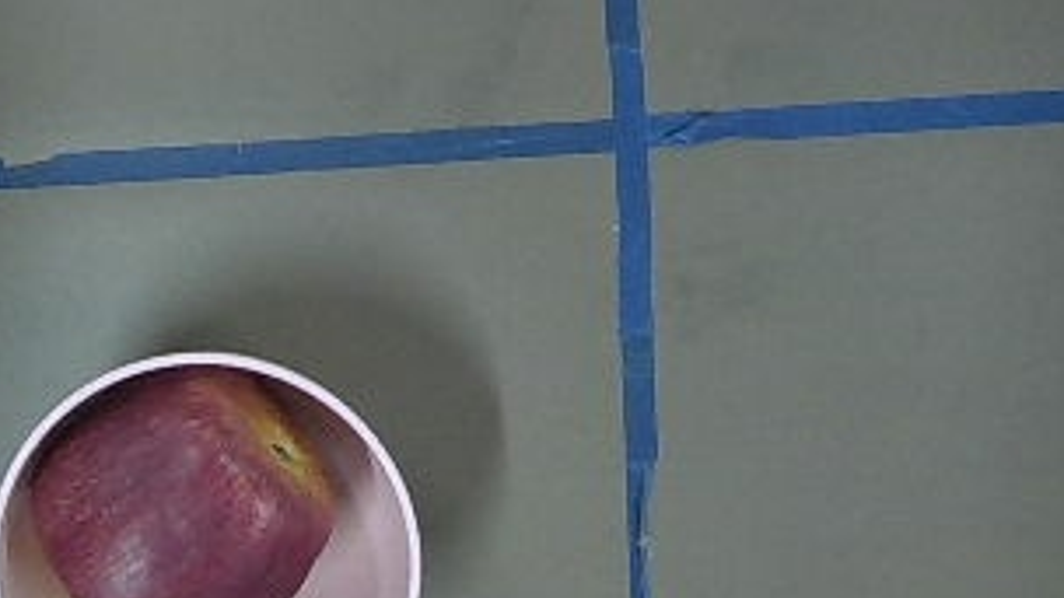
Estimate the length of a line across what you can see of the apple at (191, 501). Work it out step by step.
Physical size ≈ 7.9 cm
Edges: (65, 586), (295, 433)
Size in pixels = √((295 − 65)² + (586 − 433)²) = 276 px
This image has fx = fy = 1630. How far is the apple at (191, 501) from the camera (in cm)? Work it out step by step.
Distance = focal length × physical size / size in pixels = 1630 × 7.9 / 276 = 46.7 cm
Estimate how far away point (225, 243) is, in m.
0.490
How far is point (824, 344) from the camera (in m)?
0.488
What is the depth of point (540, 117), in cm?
48.4
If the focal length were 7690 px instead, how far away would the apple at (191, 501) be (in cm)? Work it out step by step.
Distance = focal length × physical size / size in pixels = 7690 × 7.9 / 276 = 220.1 cm
